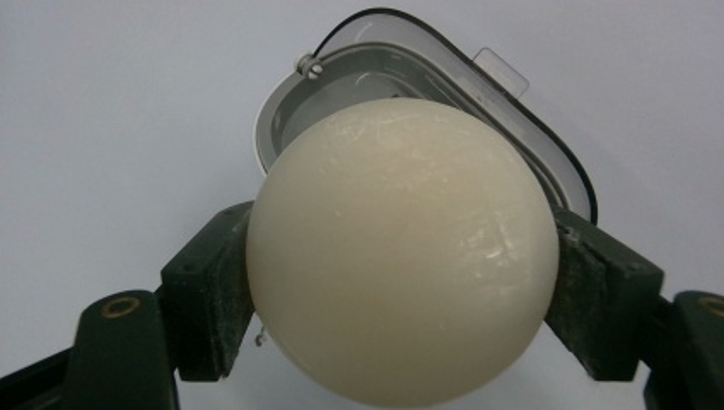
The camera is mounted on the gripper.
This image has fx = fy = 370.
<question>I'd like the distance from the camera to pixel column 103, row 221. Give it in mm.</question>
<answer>207 millimetres</answer>
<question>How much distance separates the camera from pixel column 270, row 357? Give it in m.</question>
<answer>0.179 metres</answer>
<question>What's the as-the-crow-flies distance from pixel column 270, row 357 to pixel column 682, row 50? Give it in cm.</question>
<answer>24.5 centimetres</answer>
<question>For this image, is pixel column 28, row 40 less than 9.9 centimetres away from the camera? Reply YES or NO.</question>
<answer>NO</answer>
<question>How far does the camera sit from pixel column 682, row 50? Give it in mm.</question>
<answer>175 millimetres</answer>
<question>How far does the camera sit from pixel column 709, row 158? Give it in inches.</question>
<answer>6.5 inches</answer>
